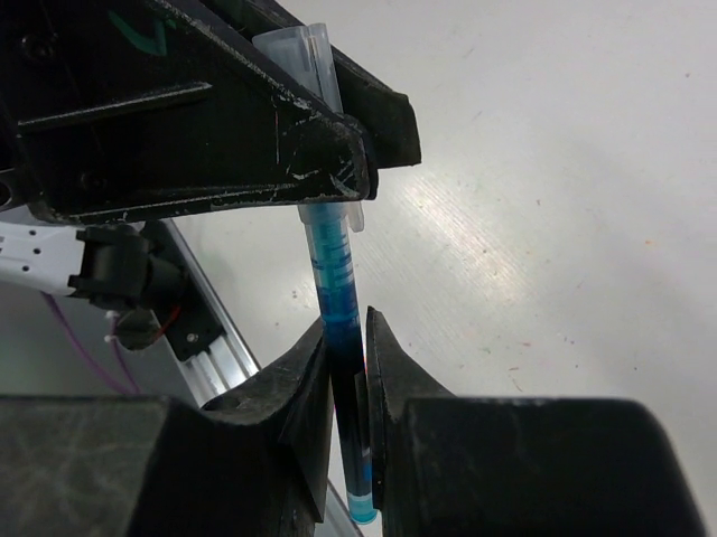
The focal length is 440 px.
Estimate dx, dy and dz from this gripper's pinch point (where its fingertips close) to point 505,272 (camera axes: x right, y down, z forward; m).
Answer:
(0.149, -0.012, 0.304)

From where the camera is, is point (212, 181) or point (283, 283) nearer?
point (212, 181)

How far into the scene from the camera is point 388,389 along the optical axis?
83 mm

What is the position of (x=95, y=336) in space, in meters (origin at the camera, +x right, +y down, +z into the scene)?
(-0.377, 0.098, 0.605)

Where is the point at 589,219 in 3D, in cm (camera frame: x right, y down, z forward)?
(22.4, -4.7, 43.9)

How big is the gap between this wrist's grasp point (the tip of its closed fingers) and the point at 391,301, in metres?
0.338

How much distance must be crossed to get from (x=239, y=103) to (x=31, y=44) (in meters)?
0.056

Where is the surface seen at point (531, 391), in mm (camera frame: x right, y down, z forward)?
(158, 120, 421)

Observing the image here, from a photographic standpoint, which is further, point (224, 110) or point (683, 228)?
point (683, 228)

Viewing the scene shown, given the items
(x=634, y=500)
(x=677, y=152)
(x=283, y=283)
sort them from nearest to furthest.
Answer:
(x=634, y=500)
(x=677, y=152)
(x=283, y=283)

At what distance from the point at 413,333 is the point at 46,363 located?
537 millimetres

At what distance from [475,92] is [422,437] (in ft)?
1.757

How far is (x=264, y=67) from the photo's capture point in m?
0.081

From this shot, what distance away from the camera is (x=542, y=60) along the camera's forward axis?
0.492 metres

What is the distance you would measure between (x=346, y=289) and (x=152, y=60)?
6.4cm

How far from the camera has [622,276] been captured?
419mm

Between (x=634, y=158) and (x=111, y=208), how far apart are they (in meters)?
0.480

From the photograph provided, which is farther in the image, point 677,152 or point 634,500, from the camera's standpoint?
point 677,152

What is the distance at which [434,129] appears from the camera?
1.690 ft

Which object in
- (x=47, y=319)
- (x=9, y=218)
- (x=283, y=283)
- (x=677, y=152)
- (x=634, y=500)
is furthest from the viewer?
(x=47, y=319)

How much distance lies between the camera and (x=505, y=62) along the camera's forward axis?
0.506 m

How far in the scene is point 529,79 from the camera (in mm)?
492

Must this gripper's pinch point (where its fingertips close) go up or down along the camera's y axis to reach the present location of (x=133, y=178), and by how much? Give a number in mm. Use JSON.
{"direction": "up", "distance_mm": 41}

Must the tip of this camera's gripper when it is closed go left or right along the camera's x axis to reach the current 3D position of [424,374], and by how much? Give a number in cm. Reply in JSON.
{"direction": "right", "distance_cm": 1.7}

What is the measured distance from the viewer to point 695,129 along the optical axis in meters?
0.427

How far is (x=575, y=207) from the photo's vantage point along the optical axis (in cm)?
44.6

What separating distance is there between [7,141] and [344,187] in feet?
0.275
